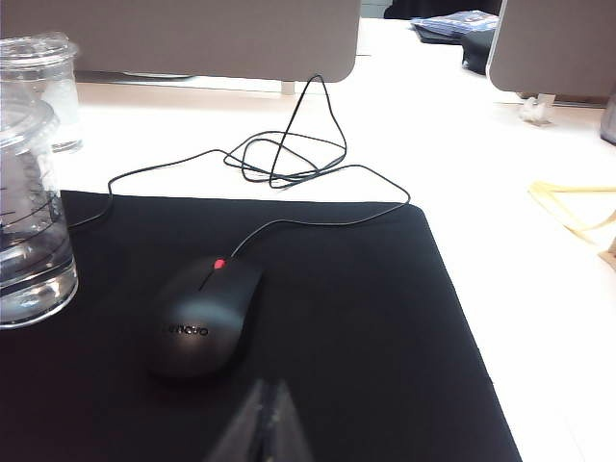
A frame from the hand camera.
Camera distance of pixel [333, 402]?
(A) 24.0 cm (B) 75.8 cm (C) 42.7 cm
(A) 24.0 cm
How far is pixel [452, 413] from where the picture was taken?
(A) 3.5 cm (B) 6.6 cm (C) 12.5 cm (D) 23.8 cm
(D) 23.8 cm
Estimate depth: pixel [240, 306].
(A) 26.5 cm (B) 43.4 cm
(A) 26.5 cm
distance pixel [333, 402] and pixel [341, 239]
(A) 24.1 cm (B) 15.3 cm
(B) 15.3 cm
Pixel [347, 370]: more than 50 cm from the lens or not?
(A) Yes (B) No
(B) No
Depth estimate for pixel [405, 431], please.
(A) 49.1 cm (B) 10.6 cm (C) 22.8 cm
(C) 22.8 cm
